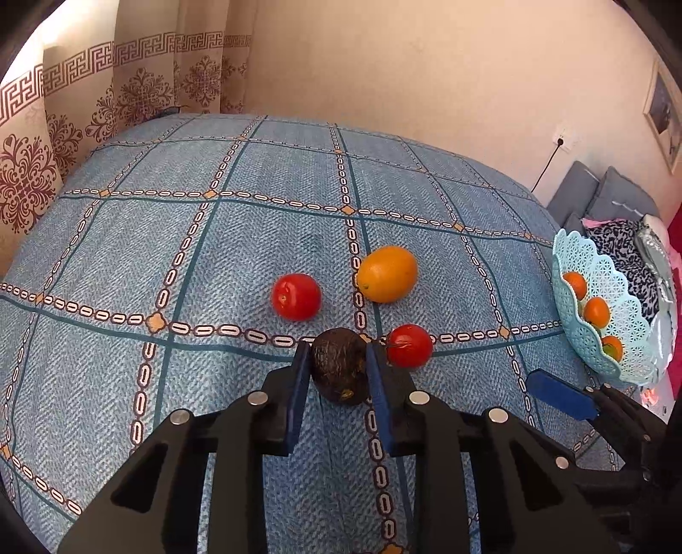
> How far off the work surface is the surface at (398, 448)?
Its height is 6.3 centimeters.
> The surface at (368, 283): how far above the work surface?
It's 1.7 centimeters up.
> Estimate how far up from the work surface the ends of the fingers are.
I'd estimate 1.6 centimeters.
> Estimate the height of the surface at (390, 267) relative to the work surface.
It's 2.7 centimeters up.
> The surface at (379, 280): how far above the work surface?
It's 2.1 centimeters up.
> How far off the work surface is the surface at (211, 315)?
Its height is 0.0 centimeters.
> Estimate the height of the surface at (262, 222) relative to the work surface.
It's 0.0 centimeters up.
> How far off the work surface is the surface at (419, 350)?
It's 1.7 centimeters up.
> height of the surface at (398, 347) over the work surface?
Its height is 1.5 centimeters.
